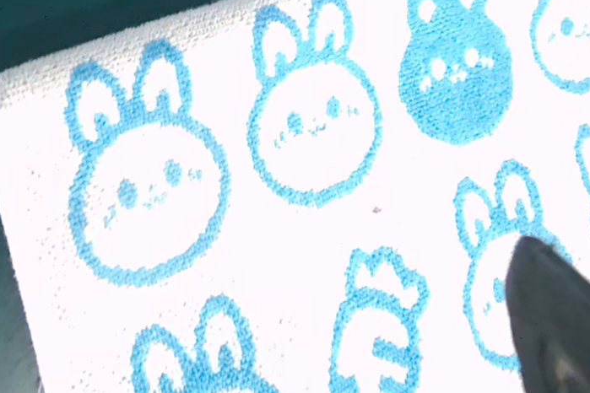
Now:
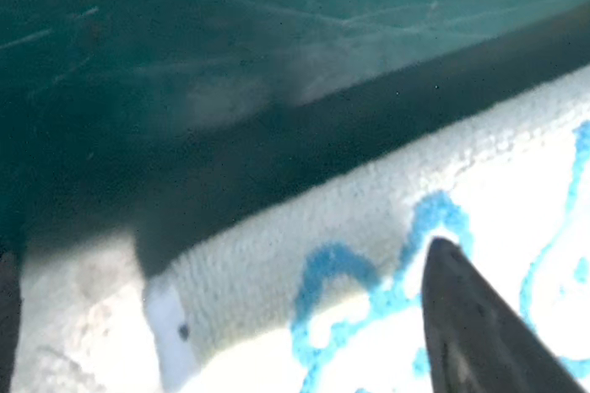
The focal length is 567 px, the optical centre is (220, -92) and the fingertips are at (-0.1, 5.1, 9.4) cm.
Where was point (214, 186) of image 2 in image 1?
[32, 37]
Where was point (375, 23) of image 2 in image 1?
out of view
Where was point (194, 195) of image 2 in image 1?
[25, 48]
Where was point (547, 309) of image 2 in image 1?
[271, 148]
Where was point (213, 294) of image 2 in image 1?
[13, 84]
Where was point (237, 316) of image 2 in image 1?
[26, 97]
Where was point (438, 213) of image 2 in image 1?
[160, 49]
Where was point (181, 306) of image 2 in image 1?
out of view
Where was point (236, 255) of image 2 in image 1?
[31, 67]
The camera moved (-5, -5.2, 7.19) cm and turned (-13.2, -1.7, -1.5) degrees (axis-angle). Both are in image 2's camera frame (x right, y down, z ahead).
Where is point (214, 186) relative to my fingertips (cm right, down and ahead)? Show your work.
Same point in image 1: (32, 37)
Lens distortion: small
Without the rotation = (32, 37) rotated by (13.2, 1.7, 1.5) degrees = (53, -101)
Parallax in y = -101 − 186 = -287 px
Pixels from centre = -101 − (-92) = -9 px
Depth = (focal length × move down − pixels from centre × move ahead) ÷ parallax = (567 × (-5.2) − (-9) × 7.19) ÷ (-287) = (-2948.4 − (-64.71)) ÷ (-287) = -2883.69 ÷ (-287) = 10.0 cm
Right of the camera ≈ -0.1 cm
Down from the camera ≈ 4.6 cm
Offset = (right, down, depth) − fingertips = (-0.1, 4.6, 10.0) − (-0.1, 5.1, 9.4) = (0.0, -0.5, 0.6) cm
If I closed now, would that point be between the fingertips? maybe
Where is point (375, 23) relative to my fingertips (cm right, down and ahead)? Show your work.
Same point in image 1: out of view, so can't triangulate
Depth ≈ 11.5 cm
Right of the camera = (x − centre x) × depth ÷ focal length = (375 − 220) × 11.5 ÷ 567 = 3.1 cm
Down from the camera = (y − centre y) × depth ÷ focal length = (23 − (-92)) × 11.5 ÷ 567 = 2.3 cm
Offset = (right, down, depth) − fingertips = (3.1, 2.3, 11.5) − (-0.1, 5.1, 9.4) = (3.2, -2.8, 2.1) cm
If I closed now, would that point be between the fingertips? no
